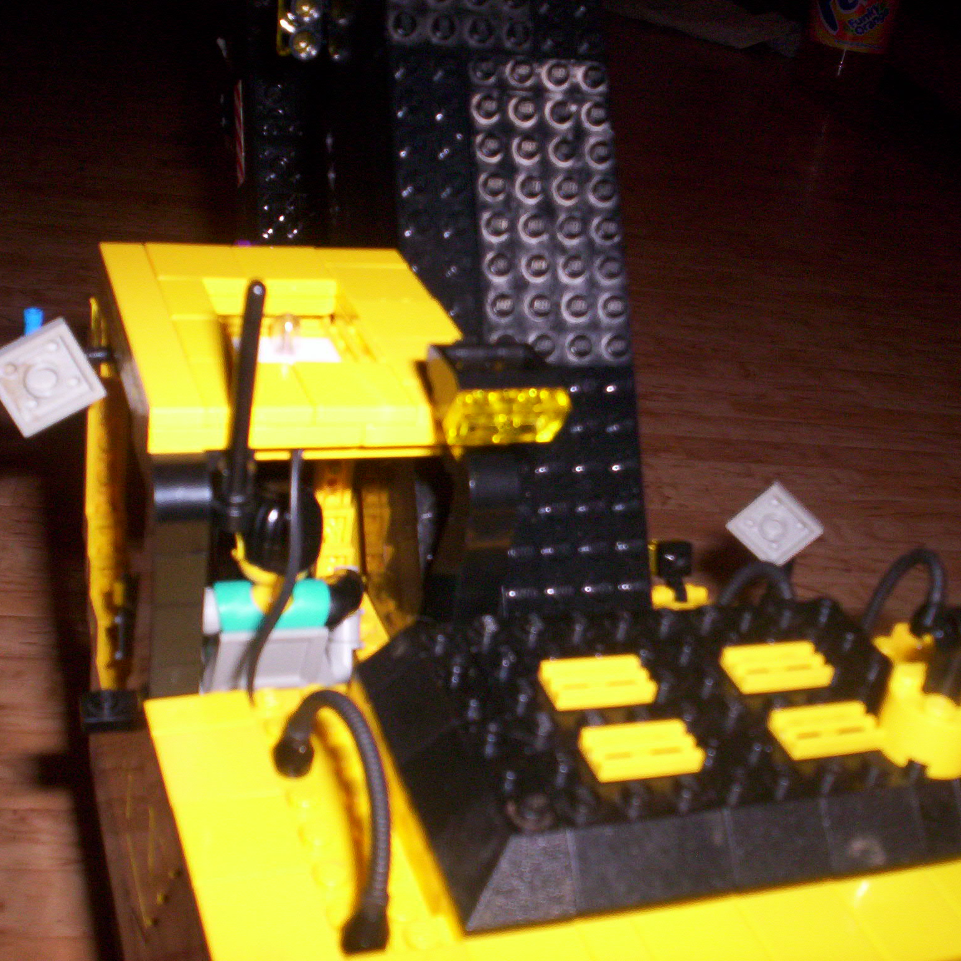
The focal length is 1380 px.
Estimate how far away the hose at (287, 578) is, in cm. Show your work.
Endpoints: (303, 463), (250, 701)
Actual span ~ 3.7 cm
Apparent span = sqrt((303 - 250)**2 + (701 - 463)**2) = 244 px
Distance = focal length * actual span / apparent span = 1380 * 3.7 / 244 = 20.9 cm
